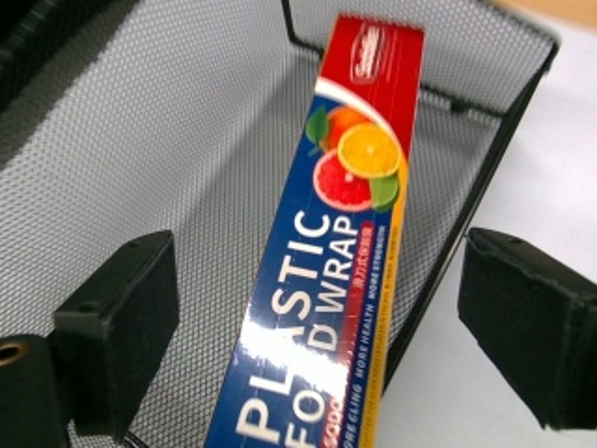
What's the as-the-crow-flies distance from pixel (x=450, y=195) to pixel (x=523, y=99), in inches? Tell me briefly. Estimated: 2.7in.
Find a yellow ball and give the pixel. I can't find the yellow ball in this picture.
